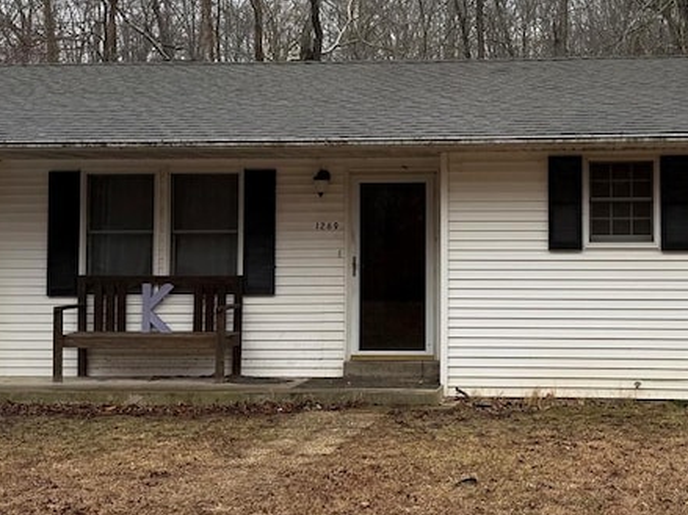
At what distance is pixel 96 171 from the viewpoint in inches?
401

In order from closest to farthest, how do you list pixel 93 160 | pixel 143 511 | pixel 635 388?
1. pixel 143 511
2. pixel 635 388
3. pixel 93 160

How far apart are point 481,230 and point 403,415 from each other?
5.89ft

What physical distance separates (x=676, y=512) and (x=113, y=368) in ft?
20.9

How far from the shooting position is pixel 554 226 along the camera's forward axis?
8.70 metres

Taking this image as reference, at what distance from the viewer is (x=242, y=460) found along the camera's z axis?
23.2ft

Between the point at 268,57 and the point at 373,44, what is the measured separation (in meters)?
2.89

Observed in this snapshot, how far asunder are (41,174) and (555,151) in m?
5.10

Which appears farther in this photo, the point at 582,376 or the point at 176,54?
the point at 176,54

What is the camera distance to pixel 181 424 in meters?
8.54

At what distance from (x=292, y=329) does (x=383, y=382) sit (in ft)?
3.55

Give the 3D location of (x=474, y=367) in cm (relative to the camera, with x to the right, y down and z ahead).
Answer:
(119, 99, 897)

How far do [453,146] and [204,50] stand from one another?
54.5 ft

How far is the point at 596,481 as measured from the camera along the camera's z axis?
6.05 m

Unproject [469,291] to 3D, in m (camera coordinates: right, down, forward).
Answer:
(1.15, 0.31, 8.98)

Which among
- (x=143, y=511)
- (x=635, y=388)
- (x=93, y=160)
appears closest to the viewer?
(x=143, y=511)

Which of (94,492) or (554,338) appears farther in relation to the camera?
(554,338)

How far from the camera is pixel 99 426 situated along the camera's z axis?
28.3 ft

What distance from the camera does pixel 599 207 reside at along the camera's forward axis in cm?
873

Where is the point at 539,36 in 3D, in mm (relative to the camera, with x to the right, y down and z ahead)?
(4955, -5623, 24420)

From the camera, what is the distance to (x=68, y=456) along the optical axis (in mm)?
7495

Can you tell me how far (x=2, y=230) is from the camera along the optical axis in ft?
34.1

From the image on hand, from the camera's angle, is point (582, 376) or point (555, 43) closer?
point (582, 376)
